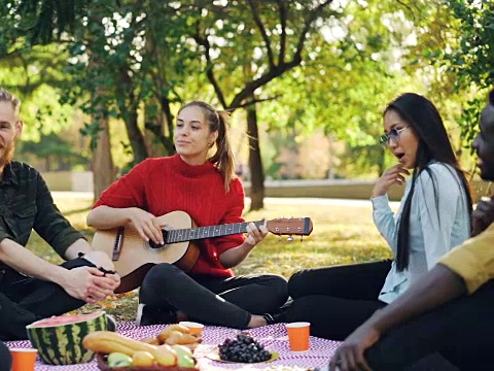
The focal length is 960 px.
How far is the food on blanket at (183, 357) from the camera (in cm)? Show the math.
Endpoints: (172, 346), (194, 366)
Real size ~ 12.2 cm
Size in pixels = sqrt((194 - 172)**2 + (366 - 346)**2) = 30 px
Distance = focal length * real size / size in pixels = 960 * 12.2 / 30 = 390.4 cm
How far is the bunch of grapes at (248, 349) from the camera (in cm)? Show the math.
Endpoints: (218, 353), (271, 354)
Real size ~ 25.0 cm
Size in pixels = sqrt((271 - 218)**2 + (354 - 353)**2) = 53 px
Distance = focal length * real size / size in pixels = 960 * 25.0 / 53 = 452.8 cm
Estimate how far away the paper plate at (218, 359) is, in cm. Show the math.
Endpoints: (204, 356), (279, 357)
Real size ~ 35.7 cm
Size in pixels = sqrt((279 - 204)**2 + (357 - 356)**2) = 75 px
Distance = focal length * real size / size in pixels = 960 * 35.7 / 75 = 457.0 cm
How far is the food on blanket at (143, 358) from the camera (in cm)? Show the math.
Endpoints: (132, 358), (154, 358)
Real size ~ 8.9 cm
Size in pixels = 154 - 132 = 22 px
Distance = focal length * real size / size in pixels = 960 * 8.9 / 22 = 388.4 cm
